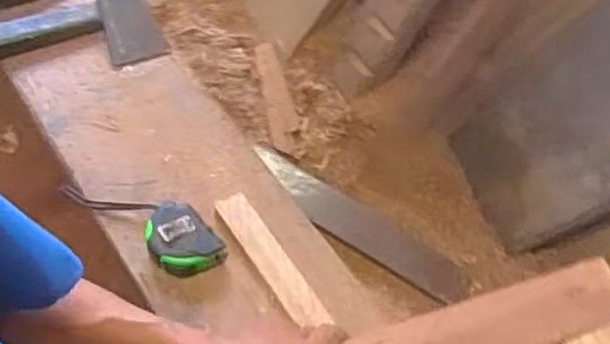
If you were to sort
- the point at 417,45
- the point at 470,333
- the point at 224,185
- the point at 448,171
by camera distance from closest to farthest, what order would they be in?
the point at 470,333
the point at 224,185
the point at 417,45
the point at 448,171

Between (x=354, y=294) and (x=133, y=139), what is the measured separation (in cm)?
31.0

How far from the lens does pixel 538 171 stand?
1.235m

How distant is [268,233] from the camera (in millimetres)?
777

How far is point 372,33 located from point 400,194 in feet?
1.014

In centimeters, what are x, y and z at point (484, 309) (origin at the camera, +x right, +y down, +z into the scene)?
(16.5, 12.8, 68.4)

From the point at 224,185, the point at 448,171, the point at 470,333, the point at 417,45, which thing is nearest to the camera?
the point at 470,333

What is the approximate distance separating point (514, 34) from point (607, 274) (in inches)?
26.61

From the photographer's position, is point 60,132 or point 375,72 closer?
point 60,132

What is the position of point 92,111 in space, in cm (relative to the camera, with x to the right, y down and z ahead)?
(-25.4, -7.2, 82.8)

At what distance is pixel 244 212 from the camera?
775 mm

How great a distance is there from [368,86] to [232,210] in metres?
0.597

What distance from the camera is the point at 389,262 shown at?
1.327 metres

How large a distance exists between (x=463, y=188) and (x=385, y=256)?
0.221 metres

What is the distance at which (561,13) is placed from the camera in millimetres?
1262

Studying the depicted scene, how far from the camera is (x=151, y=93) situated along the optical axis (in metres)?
0.850

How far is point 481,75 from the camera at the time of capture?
53.58 inches

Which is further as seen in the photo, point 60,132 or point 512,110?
point 512,110

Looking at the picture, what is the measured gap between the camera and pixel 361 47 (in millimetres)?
1285

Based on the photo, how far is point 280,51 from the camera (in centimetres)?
138.5

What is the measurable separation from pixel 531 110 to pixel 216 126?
68.8cm

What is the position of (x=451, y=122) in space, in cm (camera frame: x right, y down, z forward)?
(27.9, -9.5, 142.4)
